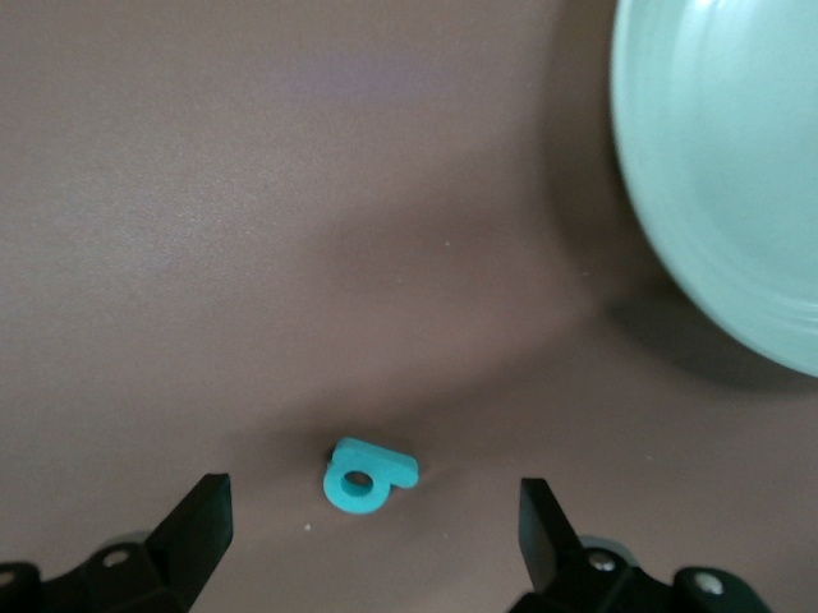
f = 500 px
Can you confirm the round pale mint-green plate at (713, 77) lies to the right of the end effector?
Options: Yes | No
Yes
